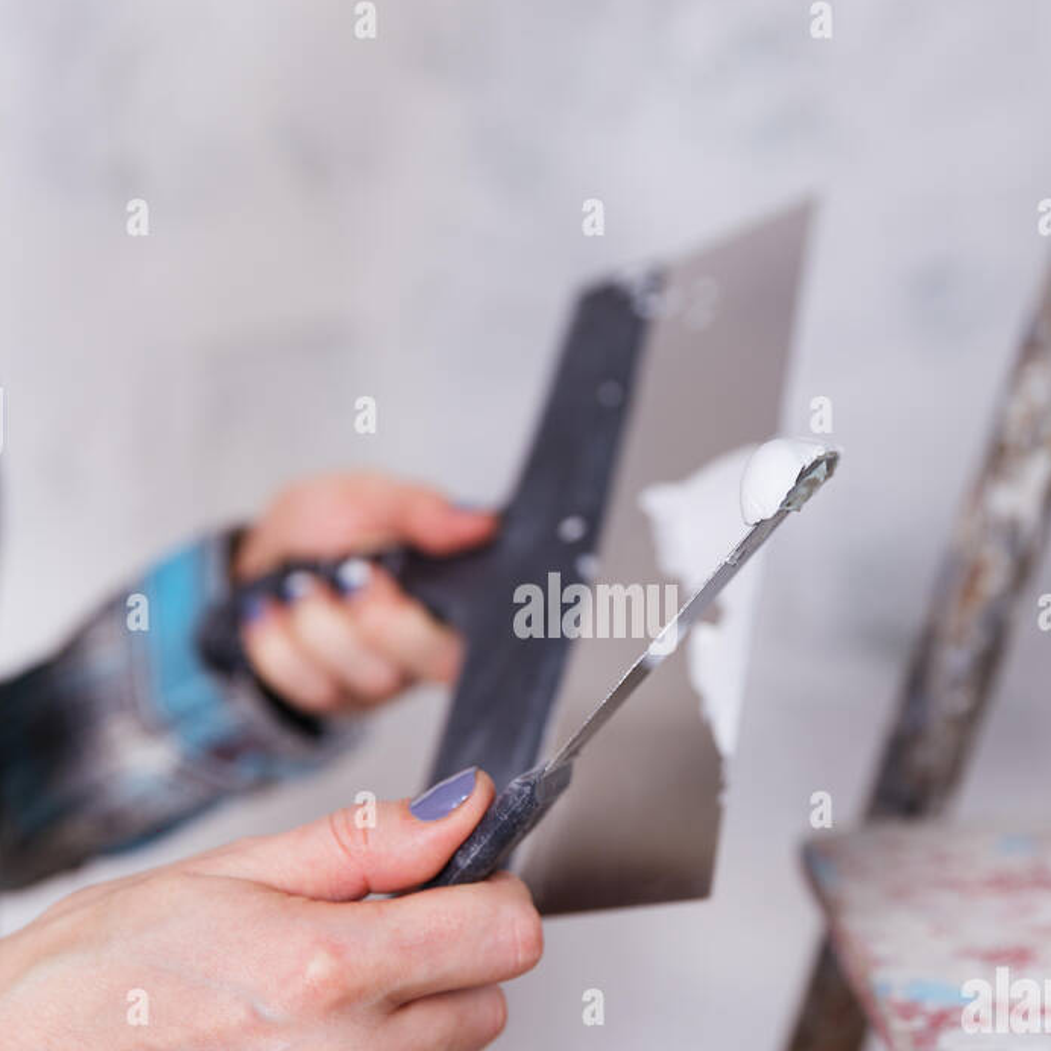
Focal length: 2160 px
Estimate how far from the lens the metal blade of spatula at 667,553 is. (in cm) approx. 58.5 centimetres
Quick one: the narrow putty knife at 664,643 nearer the lens than pixel 676,722? Yes or no? yes
closer one? pixel 287,995 / pixel 49,732 pixel 287,995
For this image, determine the depth of pixel 310,706. (in cm) approx. 72.0 centimetres
